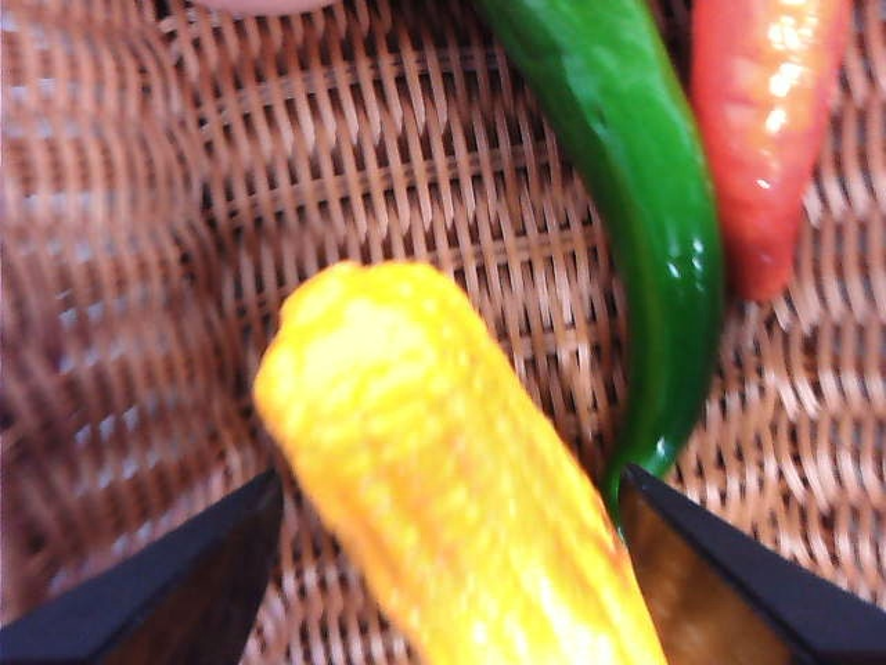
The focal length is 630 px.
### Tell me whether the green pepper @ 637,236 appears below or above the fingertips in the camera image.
Above

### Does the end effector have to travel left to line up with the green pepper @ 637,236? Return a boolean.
False

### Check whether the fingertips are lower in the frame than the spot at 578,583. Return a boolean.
False

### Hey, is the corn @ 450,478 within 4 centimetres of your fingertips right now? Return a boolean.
True

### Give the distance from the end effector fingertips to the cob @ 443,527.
1.5 centimetres

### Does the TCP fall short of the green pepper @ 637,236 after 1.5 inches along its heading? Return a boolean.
False

